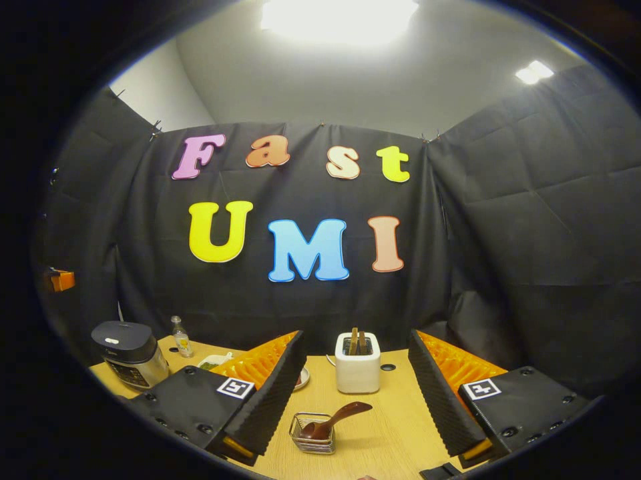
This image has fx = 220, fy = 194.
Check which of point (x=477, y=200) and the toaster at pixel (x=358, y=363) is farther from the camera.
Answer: point (x=477, y=200)
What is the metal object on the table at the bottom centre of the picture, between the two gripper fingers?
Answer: A small wire basket
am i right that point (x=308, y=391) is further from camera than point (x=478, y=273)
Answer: nope
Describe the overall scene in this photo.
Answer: A gripper with two black and orange fingers reaches over a light wooden table holding kitchen items, including a small wire basket with a wooden spoon or ladle in it. Black curtains surround the table, and large colourful letters are fixed to the one at the back. Bright lights shine from the ceiling above.
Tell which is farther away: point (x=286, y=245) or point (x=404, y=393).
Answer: point (x=286, y=245)
